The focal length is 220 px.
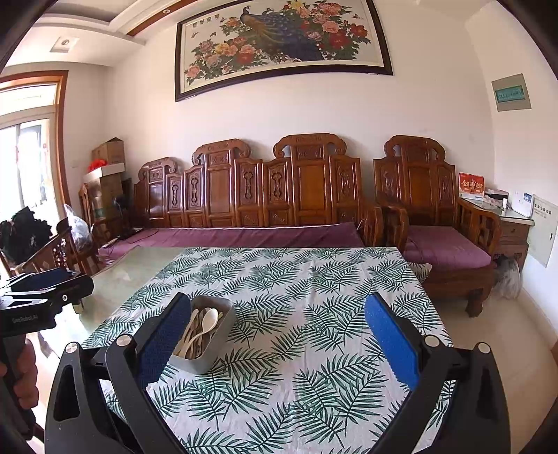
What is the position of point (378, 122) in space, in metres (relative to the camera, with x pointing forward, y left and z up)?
(1.290, -0.740, 0.827)

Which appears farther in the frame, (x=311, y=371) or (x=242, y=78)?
(x=242, y=78)

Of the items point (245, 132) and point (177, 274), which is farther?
point (245, 132)

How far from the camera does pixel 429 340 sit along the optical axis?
2.59 inches

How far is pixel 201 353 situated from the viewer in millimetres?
405

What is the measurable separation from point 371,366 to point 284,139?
1.473 m

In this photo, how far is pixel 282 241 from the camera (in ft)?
4.135

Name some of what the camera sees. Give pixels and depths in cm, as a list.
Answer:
- tin (206, 360): 36.3 cm
- spoon (206, 323): 48.2 cm

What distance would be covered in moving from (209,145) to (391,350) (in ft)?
5.920

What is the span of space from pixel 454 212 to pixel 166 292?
1.835 meters

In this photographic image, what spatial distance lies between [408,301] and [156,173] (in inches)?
83.55

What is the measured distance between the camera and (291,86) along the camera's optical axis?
1.334 meters

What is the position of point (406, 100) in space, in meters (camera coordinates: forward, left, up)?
(1.165, -0.972, 1.025)

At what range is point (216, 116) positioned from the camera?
4.996 ft

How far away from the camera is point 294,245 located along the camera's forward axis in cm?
119.6

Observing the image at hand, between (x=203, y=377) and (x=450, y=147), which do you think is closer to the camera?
(x=203, y=377)

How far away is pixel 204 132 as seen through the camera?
1.585 m

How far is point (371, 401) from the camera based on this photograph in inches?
10.67
